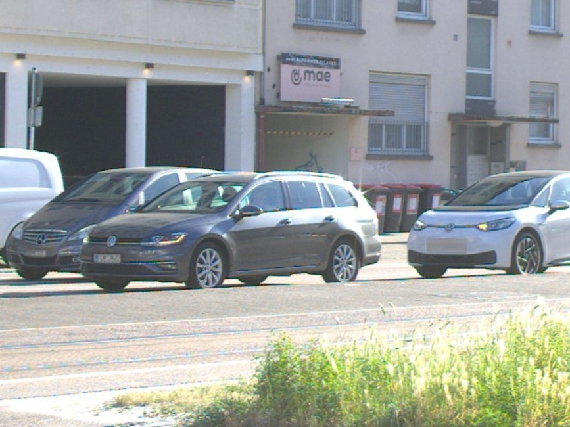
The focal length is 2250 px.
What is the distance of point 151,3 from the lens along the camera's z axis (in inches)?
1711

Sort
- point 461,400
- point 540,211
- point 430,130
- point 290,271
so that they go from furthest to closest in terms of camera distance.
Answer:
1. point 430,130
2. point 540,211
3. point 290,271
4. point 461,400

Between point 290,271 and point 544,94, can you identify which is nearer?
point 290,271

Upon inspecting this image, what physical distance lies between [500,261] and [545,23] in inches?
944

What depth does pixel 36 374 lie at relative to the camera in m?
15.1

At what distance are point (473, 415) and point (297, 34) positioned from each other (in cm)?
3681

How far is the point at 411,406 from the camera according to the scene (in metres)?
11.3

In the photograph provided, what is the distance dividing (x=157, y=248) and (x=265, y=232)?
1711mm

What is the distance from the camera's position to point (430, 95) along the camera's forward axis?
51375 millimetres

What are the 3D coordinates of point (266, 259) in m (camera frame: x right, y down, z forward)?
(-0.22, 0.57, 27.71)

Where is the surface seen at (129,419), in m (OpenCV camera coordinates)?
(-0.87, 1.15, 12.73)

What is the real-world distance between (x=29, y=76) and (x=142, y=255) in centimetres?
1569

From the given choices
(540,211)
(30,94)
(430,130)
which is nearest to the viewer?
(540,211)

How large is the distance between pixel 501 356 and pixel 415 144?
126 feet

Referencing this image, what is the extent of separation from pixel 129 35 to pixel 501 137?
552 inches

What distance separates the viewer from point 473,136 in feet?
173

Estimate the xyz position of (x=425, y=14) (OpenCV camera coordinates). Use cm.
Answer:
(319, -449, 5110)

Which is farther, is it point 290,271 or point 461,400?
point 290,271

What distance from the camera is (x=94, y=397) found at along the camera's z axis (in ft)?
45.9

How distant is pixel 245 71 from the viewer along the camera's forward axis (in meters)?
46.3

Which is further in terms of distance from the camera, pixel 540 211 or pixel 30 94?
pixel 30 94

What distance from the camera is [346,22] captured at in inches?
1924

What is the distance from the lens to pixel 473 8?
5234cm
